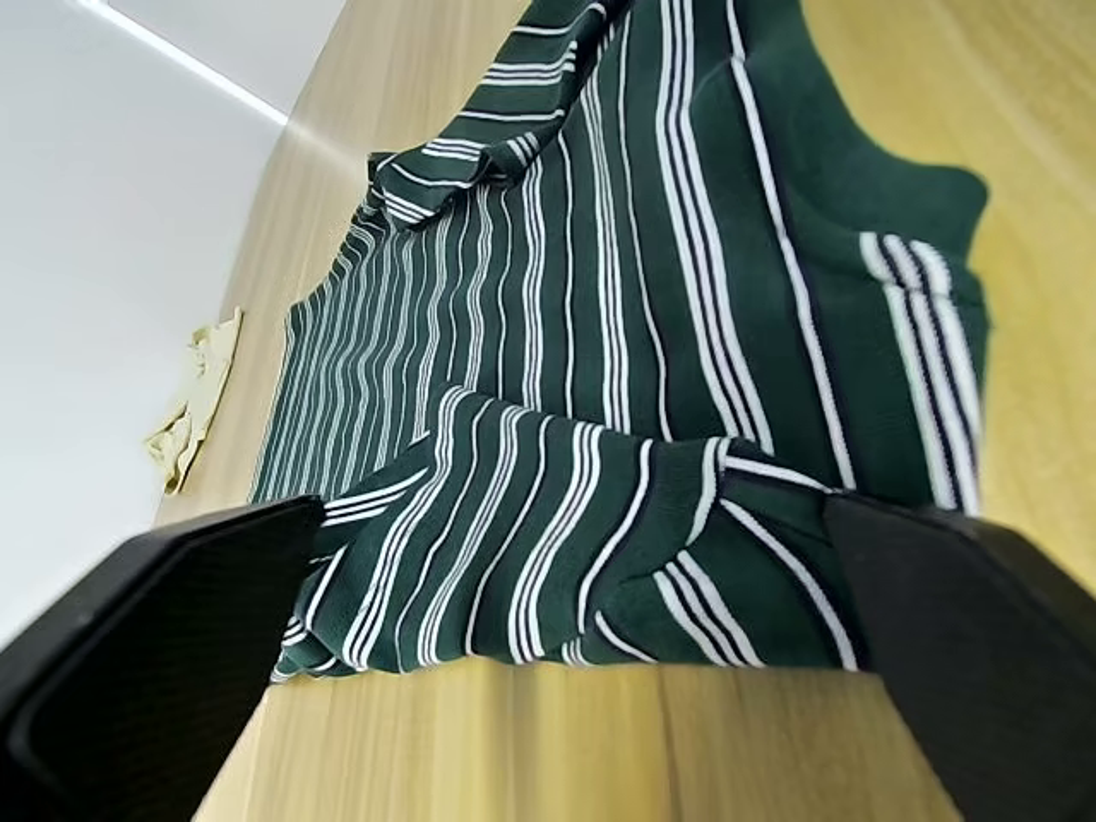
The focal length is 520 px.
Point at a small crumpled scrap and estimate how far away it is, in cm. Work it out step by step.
Location: (192, 403)
Edges: (161, 473), (229, 320)
Size in the image = sqrt((229 - 161)^2 + (473 - 320)^2) = 167 px
True size: about 21.0 cm
Depth = focal length * true size / size in the image = 520 * 21.0 / 167 = 65.4 cm
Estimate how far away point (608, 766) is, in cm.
13.2
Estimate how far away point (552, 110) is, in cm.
22.1
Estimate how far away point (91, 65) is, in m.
0.716
